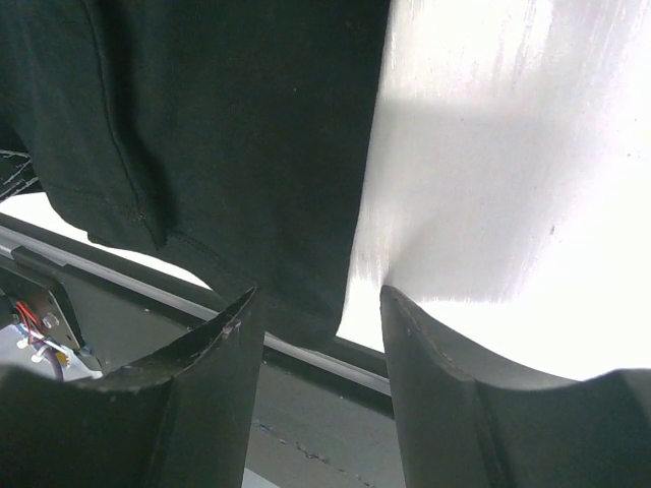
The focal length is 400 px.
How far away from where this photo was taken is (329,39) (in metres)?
0.11

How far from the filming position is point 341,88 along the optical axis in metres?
0.12

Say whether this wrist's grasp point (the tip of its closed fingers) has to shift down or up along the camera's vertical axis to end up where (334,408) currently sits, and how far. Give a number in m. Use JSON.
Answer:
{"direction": "down", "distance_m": 0.065}

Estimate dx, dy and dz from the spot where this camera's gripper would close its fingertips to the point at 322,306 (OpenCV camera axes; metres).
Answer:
(0.001, 0.006, 0.014)

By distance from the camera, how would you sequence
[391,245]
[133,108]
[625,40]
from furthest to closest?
[133,108], [391,245], [625,40]

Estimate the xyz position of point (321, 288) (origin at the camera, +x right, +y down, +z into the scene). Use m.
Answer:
(0.000, 0.016, 0.159)

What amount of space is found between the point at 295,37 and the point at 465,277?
0.305 feet

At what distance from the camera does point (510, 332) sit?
13.5cm

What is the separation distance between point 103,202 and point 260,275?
0.302 ft

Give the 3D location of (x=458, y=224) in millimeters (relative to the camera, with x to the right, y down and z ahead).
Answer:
(43, -8, 125)

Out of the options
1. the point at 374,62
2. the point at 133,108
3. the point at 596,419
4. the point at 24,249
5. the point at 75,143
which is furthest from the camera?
the point at 24,249

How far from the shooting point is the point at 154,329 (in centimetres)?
25.8

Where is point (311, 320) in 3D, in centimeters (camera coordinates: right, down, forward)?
(-0.5, 3.1, 16.9)

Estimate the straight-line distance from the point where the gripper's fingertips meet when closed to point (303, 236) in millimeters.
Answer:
23

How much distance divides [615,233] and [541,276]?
0.02 metres

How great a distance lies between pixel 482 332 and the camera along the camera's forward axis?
0.14 meters

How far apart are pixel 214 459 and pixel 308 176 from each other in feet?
0.30

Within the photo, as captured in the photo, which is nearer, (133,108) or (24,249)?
(133,108)

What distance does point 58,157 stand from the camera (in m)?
0.20

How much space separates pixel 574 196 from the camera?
105mm

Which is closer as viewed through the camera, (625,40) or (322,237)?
(625,40)

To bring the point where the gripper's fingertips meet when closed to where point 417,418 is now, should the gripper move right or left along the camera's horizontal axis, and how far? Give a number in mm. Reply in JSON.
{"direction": "right", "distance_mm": 24}

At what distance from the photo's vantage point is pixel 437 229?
12.9 centimetres

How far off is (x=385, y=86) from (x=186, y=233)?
0.373ft

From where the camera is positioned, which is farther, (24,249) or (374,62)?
(24,249)

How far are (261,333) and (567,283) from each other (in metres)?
0.10

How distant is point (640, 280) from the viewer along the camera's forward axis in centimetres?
10.8
